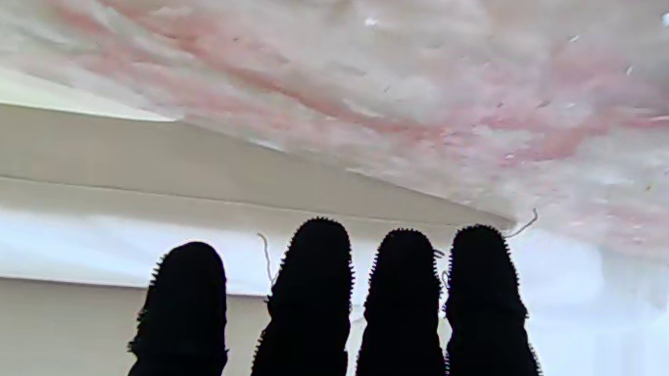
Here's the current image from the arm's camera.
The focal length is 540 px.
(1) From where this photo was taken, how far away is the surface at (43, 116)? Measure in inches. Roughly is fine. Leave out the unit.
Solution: 18
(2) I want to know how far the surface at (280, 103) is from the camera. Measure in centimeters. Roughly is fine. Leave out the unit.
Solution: 40
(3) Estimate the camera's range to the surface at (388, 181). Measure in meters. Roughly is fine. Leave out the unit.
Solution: 0.54
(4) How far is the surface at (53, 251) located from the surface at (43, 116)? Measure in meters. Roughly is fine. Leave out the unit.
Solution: 0.11
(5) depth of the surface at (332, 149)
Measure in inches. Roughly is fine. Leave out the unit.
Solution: 19
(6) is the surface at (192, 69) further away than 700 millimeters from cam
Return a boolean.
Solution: False
